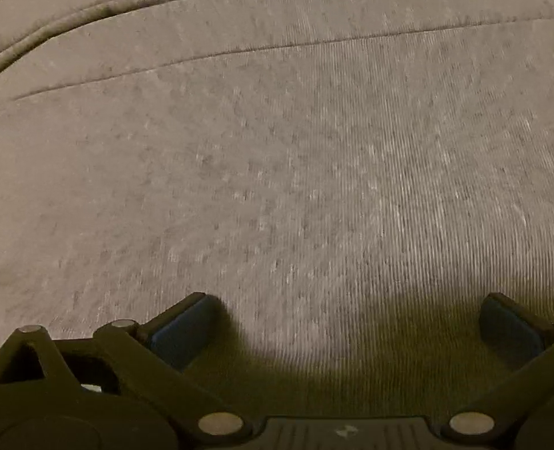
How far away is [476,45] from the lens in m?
0.172

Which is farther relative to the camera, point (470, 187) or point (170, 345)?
point (470, 187)

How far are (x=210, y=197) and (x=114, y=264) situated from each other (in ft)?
0.157

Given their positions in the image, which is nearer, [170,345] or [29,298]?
[170,345]

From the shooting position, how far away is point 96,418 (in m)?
0.058

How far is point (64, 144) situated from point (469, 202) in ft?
0.622

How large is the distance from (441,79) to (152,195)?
135 mm

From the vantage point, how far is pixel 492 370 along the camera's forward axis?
118 mm

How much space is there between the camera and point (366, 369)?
12.8 centimetres

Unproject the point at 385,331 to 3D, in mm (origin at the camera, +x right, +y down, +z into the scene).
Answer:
(34, 35, 132)

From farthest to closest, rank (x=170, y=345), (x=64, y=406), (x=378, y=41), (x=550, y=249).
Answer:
(x=378, y=41) > (x=550, y=249) > (x=170, y=345) > (x=64, y=406)

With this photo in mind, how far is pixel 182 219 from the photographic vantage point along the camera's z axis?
168 millimetres

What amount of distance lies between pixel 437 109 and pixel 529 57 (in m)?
0.062

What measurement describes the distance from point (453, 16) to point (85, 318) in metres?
0.212

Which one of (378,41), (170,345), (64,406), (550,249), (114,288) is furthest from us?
(378,41)

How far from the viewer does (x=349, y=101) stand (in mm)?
175

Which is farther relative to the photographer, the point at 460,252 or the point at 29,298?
the point at 29,298

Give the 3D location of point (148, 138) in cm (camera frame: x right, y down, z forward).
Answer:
(-5.9, -3.8, 18.5)

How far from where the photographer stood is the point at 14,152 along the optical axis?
0.202m

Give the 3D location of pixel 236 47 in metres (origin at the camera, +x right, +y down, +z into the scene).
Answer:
(-0.022, -0.086, 0.197)

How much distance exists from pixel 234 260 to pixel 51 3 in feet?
0.675

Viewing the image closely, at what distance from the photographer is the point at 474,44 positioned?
0.565ft

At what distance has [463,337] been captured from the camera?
125 millimetres
